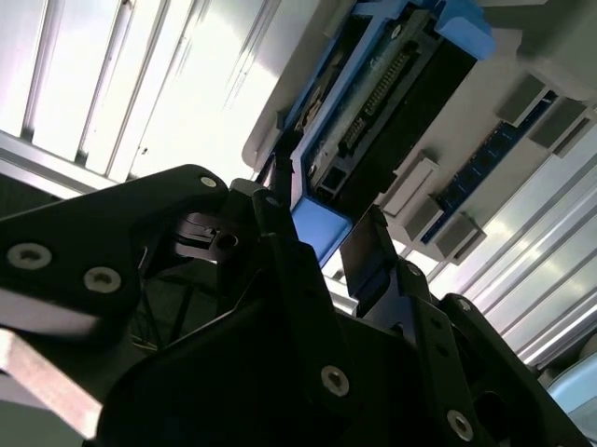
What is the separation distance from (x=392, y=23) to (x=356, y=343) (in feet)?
0.368

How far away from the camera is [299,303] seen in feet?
0.250

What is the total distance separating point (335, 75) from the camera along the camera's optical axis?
0.181 m

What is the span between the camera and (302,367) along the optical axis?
63 mm

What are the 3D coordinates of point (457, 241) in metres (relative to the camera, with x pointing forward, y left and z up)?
(0.304, -0.133, -0.016)

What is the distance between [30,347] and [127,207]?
0.112 feet

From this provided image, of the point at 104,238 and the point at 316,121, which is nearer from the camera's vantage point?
the point at 104,238

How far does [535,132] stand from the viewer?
27.5 centimetres

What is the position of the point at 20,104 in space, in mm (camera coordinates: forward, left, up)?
(266, 200, 85)

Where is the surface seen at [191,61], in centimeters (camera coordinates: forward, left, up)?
(25.5, 7.3, 11.1)

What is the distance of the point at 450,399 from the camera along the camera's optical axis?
7.1cm

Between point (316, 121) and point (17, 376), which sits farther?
point (316, 121)

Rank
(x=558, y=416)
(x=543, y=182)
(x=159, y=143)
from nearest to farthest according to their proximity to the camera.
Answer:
(x=558, y=416) → (x=159, y=143) → (x=543, y=182)

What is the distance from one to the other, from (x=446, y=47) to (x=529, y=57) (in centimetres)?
4.1

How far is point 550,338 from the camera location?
0.404 metres

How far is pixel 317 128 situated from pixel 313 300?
9.1 cm

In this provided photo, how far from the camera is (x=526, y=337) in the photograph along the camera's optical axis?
0.403m

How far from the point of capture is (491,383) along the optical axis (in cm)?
9.4

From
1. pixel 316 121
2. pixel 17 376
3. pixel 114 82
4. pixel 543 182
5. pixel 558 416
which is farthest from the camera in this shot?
pixel 543 182

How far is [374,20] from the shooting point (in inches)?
5.75

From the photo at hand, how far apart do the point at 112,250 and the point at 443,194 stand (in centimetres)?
27.5

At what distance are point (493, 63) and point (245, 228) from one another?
237 mm

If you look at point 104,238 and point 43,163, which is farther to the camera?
point 43,163
